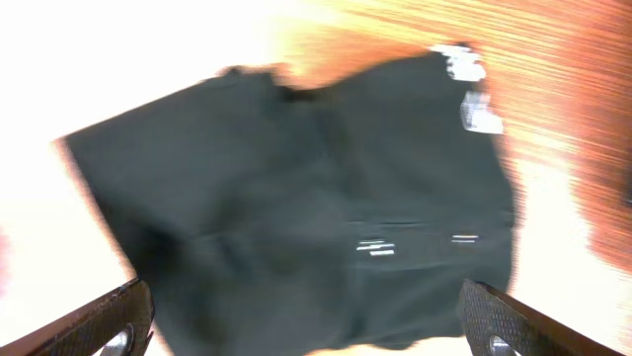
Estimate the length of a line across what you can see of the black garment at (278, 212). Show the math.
Physical size ≈ 28.8 cm
Edge pixels: (109, 227), (511, 192)
Apparent size = √((511 - 109)² + (227 - 192)²) = 404 px
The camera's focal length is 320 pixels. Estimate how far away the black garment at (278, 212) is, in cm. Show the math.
Depth = focal length · physical size / apparent size = 320 · 28.8 / 404 = 22.8 cm
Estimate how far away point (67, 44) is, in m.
0.233
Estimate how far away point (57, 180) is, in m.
0.239
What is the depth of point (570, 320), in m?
0.219
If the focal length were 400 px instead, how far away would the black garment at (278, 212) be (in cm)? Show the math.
Depth = focal length · physical size / apparent size = 400 · 28.8 / 404 = 28.5 cm
